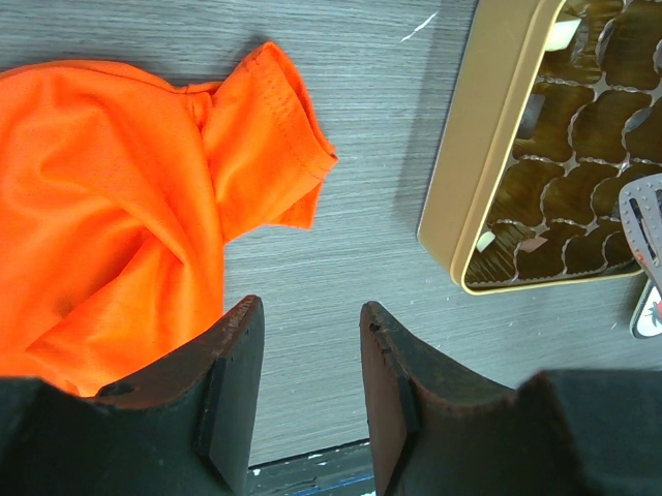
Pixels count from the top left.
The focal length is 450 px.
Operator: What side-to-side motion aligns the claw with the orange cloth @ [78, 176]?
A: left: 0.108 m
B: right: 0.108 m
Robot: A
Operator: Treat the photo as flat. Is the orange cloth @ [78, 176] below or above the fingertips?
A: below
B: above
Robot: B
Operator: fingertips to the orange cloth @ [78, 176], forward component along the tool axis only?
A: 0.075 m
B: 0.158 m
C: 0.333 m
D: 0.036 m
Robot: A
